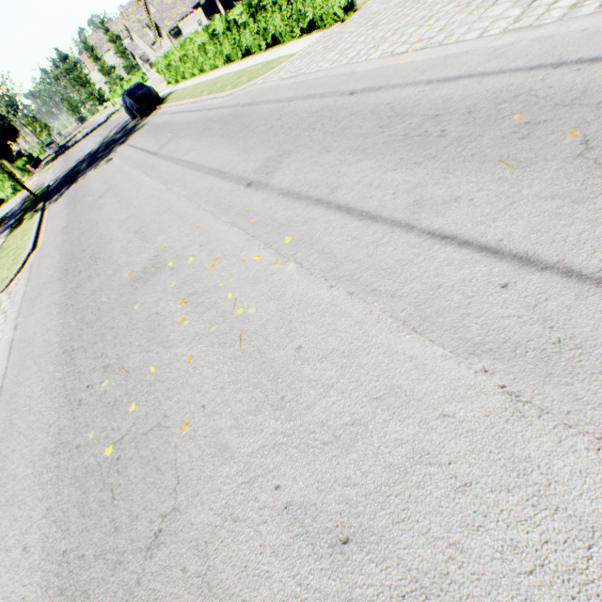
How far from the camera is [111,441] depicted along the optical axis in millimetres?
2955

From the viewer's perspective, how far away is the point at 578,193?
2305mm

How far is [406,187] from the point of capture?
129 inches

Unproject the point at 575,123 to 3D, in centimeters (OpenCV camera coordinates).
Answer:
(250, -161, 274)

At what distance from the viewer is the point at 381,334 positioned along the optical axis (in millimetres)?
2340

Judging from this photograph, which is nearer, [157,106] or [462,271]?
[462,271]

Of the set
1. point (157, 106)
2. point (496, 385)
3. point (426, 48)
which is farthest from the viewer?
point (157, 106)

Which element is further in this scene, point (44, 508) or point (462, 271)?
point (44, 508)

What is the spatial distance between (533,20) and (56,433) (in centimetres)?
817

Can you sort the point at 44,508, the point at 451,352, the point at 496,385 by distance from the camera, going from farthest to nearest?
the point at 44,508 → the point at 451,352 → the point at 496,385

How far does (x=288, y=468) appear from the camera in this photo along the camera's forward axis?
6.67 ft

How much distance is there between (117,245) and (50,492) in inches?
198

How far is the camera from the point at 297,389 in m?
2.37

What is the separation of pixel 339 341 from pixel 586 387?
1491 millimetres

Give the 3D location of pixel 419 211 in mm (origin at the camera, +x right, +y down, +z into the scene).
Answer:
(1166, -887, 2973)

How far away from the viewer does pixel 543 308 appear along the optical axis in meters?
1.93

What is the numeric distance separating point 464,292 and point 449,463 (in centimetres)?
119

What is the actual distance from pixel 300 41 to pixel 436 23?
23.1 feet

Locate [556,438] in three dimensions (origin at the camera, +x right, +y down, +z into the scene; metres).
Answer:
(1.30, 0.70, 1.53)

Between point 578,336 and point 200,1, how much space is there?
43.4 m

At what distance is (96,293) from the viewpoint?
5.45 m

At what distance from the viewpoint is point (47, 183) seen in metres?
22.1

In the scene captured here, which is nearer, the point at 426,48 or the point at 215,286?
the point at 215,286
